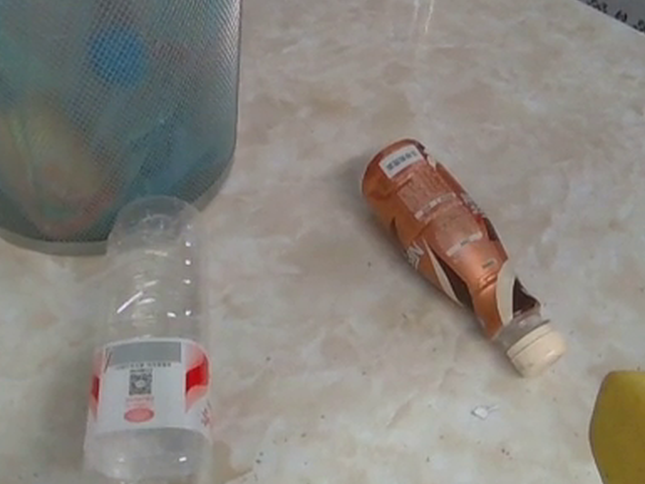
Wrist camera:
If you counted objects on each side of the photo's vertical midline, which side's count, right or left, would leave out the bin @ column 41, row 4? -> Right
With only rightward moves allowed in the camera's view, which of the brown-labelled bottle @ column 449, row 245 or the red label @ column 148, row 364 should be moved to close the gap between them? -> The red label
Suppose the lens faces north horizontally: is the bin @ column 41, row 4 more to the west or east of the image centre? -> West
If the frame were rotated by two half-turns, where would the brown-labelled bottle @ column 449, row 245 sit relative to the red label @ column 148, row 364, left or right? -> Right
